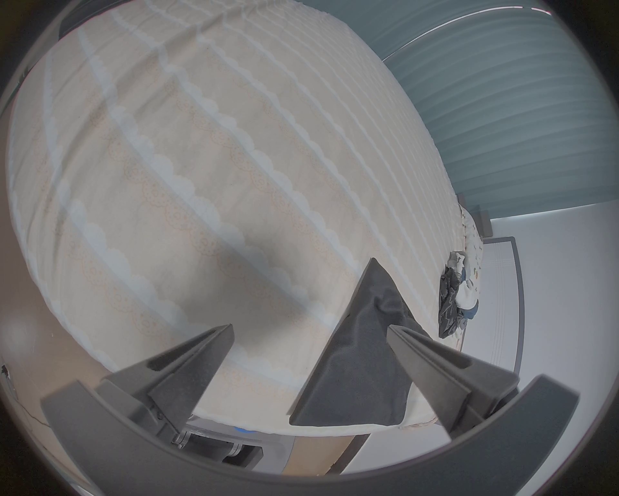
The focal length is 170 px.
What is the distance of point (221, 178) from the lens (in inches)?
5.02

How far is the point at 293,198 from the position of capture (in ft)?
0.557

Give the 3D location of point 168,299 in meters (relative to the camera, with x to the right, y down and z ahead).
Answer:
(-0.101, 0.037, 0.096)

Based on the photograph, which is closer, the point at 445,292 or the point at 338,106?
the point at 338,106

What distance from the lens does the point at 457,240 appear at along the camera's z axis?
0.743 meters

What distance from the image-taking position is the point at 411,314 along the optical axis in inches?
11.75

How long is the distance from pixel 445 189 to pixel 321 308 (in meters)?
0.968

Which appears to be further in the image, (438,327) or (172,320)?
(438,327)

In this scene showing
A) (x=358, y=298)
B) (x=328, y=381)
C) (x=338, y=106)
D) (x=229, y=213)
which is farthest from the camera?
(x=338, y=106)

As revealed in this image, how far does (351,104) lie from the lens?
26.3 cm

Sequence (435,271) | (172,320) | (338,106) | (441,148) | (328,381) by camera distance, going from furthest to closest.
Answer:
(441,148), (435,271), (338,106), (328,381), (172,320)

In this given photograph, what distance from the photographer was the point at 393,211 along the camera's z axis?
29.3 centimetres

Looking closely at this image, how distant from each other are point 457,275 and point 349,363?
553 mm

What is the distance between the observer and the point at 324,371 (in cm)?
15.4

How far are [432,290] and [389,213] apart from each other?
0.307 meters

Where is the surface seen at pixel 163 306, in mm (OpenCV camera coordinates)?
(-104, 42, 93)

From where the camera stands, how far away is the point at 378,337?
8.27 inches

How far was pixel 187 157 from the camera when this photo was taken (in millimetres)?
110

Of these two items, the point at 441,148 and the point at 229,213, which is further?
the point at 441,148

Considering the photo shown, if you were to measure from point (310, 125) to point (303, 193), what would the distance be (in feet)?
0.348

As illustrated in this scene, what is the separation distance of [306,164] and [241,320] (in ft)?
0.577

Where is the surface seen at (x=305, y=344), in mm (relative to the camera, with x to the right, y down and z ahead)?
(-4, 100, 160)

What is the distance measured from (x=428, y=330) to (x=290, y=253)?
476mm
